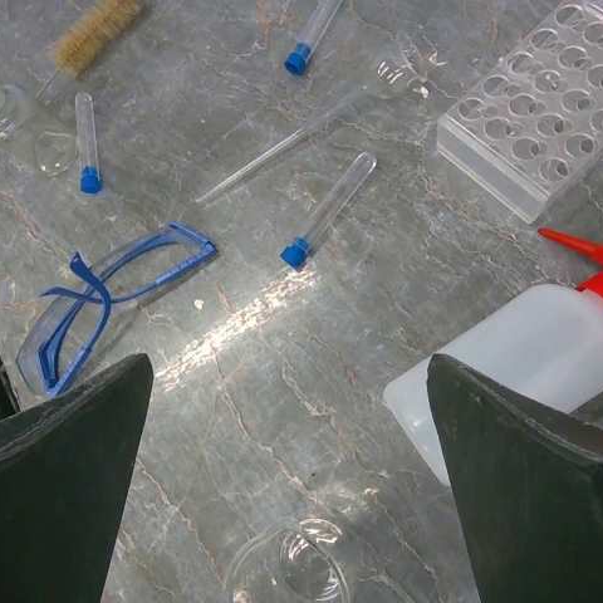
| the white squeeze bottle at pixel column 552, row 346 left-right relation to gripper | right |
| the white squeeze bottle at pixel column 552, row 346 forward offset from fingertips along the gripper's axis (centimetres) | 4.9 |
